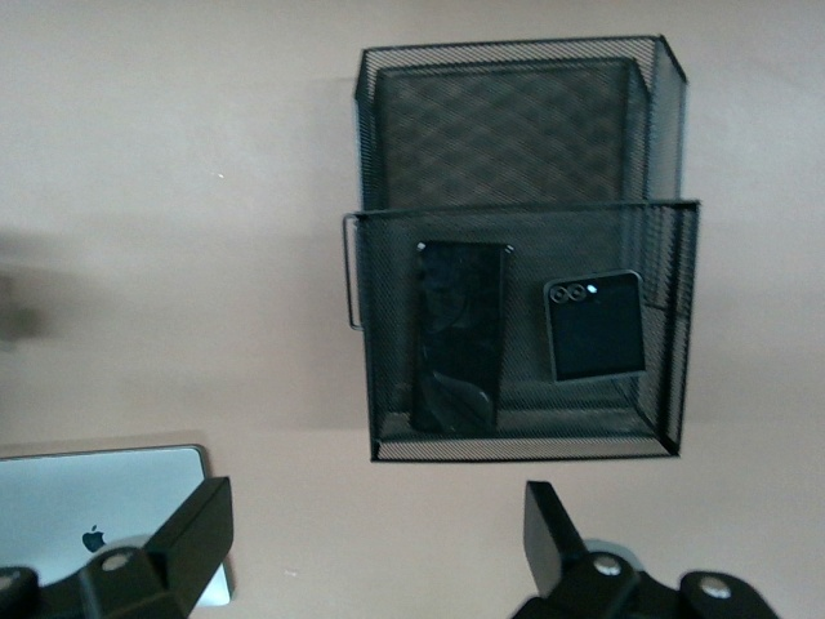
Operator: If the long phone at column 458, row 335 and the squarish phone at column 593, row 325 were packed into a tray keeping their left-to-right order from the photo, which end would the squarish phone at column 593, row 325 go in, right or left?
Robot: right
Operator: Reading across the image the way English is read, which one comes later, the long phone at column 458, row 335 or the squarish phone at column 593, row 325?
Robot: the squarish phone
